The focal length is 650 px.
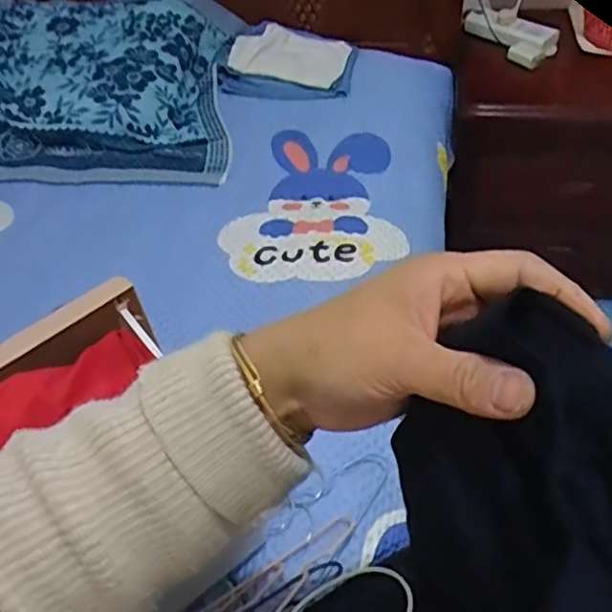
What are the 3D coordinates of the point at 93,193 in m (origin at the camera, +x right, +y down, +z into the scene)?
(-0.316, -0.167, 0.961)

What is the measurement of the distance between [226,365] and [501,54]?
1.026 meters

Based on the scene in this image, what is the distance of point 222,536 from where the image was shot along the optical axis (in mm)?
297

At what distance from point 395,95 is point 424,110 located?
53mm

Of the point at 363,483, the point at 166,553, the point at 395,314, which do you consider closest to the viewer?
the point at 395,314

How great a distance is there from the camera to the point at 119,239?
1.033 m

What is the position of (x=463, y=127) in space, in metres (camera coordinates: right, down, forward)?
(0.279, -0.316, 1.148)

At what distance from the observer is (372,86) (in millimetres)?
1062

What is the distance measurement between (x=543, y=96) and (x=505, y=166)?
141 mm

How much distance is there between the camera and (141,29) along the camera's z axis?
104.4 cm

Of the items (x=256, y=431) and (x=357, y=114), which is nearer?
(x=256, y=431)

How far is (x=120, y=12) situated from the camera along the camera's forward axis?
106.2 centimetres

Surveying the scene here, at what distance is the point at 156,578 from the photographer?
29.4 centimetres

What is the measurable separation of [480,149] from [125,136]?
1.948ft

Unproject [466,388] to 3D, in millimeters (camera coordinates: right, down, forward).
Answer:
(59, 30, 238)

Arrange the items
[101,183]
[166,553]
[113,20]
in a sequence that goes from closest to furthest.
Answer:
[166,553] < [101,183] < [113,20]

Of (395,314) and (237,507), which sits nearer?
(395,314)

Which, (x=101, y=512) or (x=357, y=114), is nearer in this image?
(x=101, y=512)

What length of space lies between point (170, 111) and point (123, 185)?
0.481 ft

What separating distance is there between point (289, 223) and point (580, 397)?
665 mm

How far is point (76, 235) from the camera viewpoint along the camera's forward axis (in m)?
1.000

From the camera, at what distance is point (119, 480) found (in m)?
0.285

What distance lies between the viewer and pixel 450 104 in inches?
43.88
